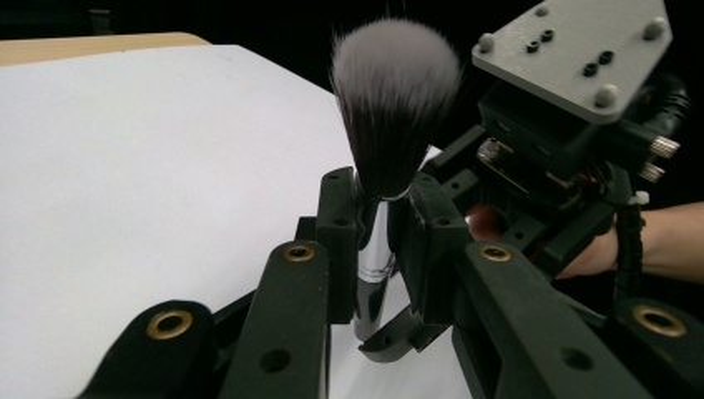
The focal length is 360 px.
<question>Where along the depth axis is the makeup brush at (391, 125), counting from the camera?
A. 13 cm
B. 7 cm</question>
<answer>B.</answer>
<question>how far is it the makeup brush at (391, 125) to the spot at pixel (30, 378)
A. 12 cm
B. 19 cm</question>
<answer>B.</answer>
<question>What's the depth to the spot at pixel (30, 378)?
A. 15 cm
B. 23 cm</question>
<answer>A.</answer>
